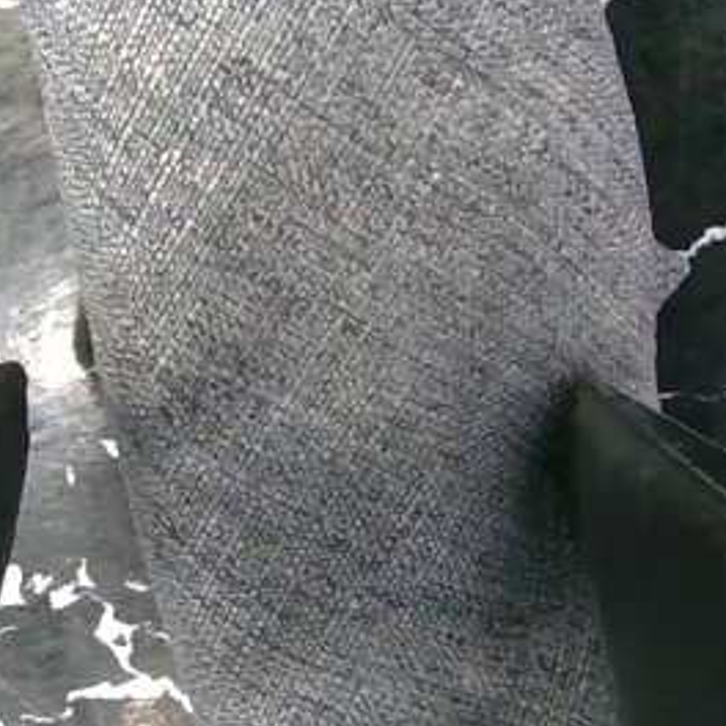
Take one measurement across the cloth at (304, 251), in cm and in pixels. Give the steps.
True size ≈ 7.3 cm
Edge pixels: (83, 296), (641, 183)
Size in pixels = sqrt((641 - 83)^2 + (296 - 183)^2) = 569 px
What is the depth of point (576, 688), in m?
0.136
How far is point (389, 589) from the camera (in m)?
0.136
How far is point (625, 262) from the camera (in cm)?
14.1
